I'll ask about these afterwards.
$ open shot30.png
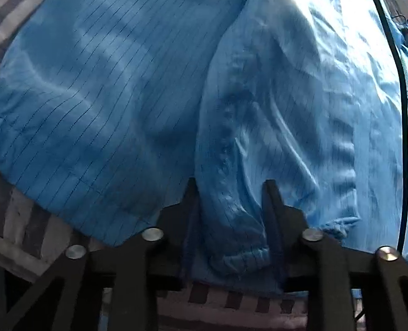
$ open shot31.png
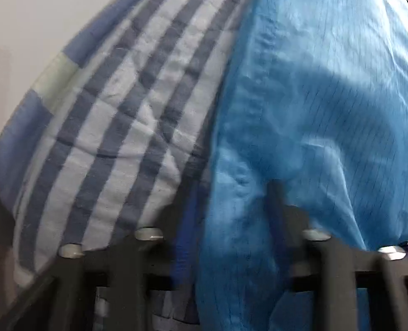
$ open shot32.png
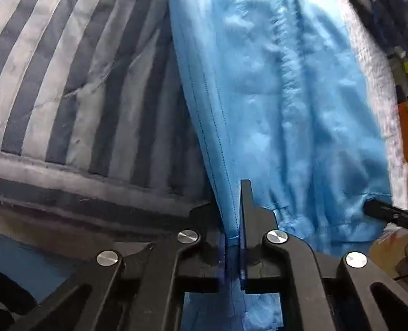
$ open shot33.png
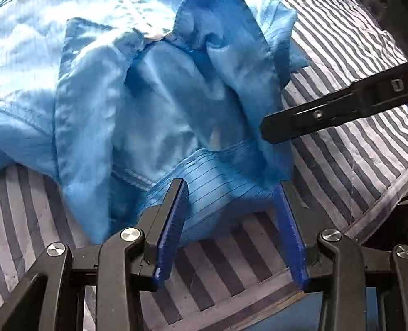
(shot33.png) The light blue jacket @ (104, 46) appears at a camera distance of 15.9 centimeters.
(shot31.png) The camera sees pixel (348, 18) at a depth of 17.3 centimeters.
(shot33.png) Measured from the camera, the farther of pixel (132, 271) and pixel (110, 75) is pixel (110, 75).
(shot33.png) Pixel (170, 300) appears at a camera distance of 14.9 centimeters.
